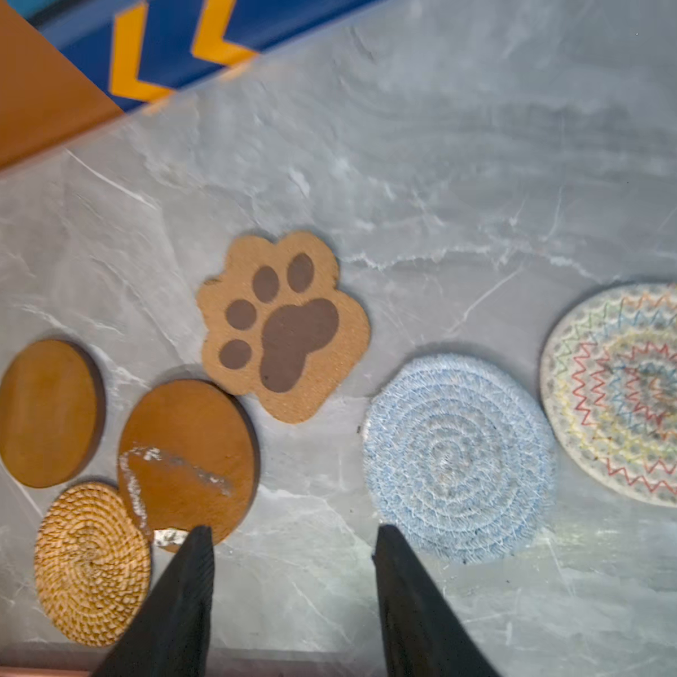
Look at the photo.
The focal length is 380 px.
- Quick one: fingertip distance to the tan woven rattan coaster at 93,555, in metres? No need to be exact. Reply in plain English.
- Estimated at 0.27 m.
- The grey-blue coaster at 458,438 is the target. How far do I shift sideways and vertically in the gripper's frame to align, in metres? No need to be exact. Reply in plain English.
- The in-plane displacement from the gripper axis to the grey-blue coaster at 458,438 amounts to 0.09 m right and 0.06 m down.
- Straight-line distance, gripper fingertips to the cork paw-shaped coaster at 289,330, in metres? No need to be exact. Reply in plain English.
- 0.17 m, roughly.
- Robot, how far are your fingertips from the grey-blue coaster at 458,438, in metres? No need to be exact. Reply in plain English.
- Looks like 0.15 m.
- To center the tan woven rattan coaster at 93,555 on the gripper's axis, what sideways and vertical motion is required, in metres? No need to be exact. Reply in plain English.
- It's 0.15 m left and 0.18 m down.
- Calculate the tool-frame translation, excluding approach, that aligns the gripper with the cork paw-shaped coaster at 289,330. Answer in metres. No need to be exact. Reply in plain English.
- Move the gripper 0.01 m left and 0.03 m down.
